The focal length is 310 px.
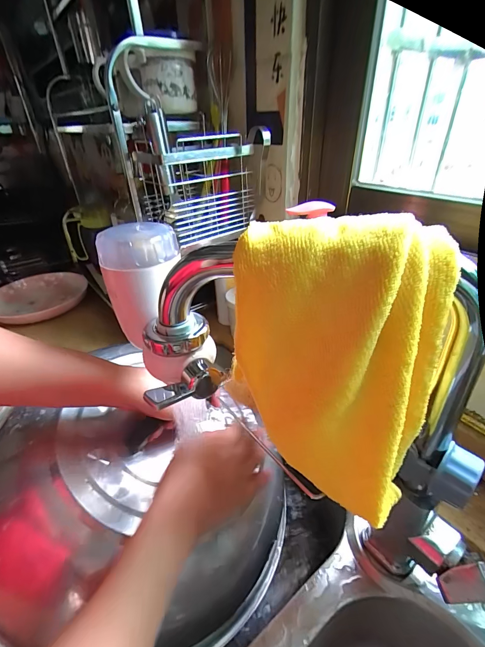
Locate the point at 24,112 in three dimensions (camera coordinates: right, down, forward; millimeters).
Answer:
(-1050, -1016, 1504)

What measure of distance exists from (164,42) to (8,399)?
0.47 meters

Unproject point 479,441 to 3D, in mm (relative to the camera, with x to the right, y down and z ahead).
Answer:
(267, 133, 349)

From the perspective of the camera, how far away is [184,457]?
0.29m

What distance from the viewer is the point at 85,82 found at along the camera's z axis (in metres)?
0.57

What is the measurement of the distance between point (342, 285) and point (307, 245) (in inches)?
1.08

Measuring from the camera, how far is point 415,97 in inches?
22.84

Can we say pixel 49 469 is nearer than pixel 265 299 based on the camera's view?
No

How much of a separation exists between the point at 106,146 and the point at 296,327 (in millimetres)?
1073

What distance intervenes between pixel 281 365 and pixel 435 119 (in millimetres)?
721

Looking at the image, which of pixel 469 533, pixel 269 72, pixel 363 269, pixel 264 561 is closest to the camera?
pixel 363 269

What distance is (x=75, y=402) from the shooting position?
11.00 inches

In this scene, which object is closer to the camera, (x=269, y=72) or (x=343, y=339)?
(x=343, y=339)

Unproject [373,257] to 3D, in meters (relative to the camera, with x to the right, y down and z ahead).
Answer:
(0.065, -0.033, 0.154)

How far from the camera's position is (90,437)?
32.8cm

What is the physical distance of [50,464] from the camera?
314 mm

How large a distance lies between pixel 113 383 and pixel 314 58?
45.2 centimetres

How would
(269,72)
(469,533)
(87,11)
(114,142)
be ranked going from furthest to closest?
(114,142) > (87,11) > (269,72) > (469,533)

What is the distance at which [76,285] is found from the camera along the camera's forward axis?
30.13 inches

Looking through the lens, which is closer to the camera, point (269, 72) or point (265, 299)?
point (265, 299)

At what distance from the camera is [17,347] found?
25.4 cm

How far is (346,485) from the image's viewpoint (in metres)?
0.20

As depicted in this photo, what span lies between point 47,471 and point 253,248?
1.013 ft
